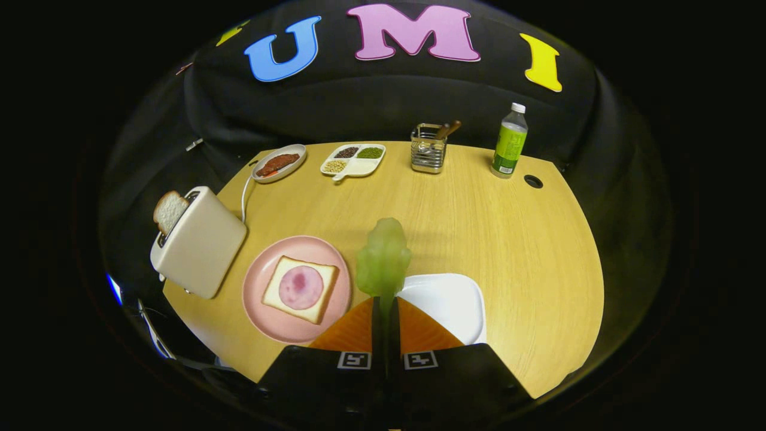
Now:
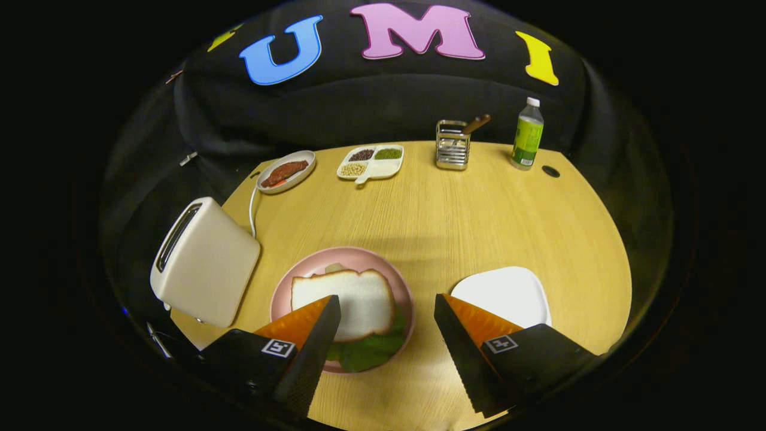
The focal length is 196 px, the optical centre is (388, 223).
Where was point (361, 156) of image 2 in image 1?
[346, 153]
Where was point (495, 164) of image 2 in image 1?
[473, 170]
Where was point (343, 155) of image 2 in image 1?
[330, 151]
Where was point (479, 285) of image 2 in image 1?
[417, 286]
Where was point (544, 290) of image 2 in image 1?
[488, 301]
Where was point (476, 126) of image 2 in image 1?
[448, 132]
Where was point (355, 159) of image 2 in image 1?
[339, 156]
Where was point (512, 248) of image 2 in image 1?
[462, 255]
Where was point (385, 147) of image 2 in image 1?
[370, 146]
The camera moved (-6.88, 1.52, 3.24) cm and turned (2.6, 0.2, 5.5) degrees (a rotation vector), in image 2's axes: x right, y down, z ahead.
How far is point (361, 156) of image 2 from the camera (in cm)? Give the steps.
Match in image 1: (346, 153)
Lens distortion: too large to triangulate
Estimated depth: about 49.4 cm
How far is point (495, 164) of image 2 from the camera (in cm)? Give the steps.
Match in image 1: (473, 170)
Lens distortion: too large to triangulate
Estimated depth: about 41.2 cm
